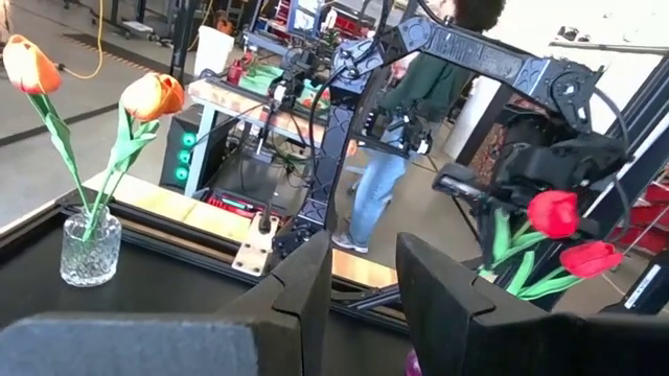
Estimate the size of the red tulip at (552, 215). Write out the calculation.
True span ~ 5.2 cm
Edges: (552, 190), (552, 238)
Apparent span = 238 - 190 = 48 px
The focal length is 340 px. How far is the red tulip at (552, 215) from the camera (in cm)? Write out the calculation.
Distance = focal length * true span / apparent span = 340 * 5.2 / 48 = 36.8 cm
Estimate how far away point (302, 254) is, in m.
0.086
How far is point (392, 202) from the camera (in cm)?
337.9
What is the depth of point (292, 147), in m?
2.897
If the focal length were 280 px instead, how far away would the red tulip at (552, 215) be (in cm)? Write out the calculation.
Distance = focal length * true span / apparent span = 280 * 5.2 / 48 = 30.3 cm
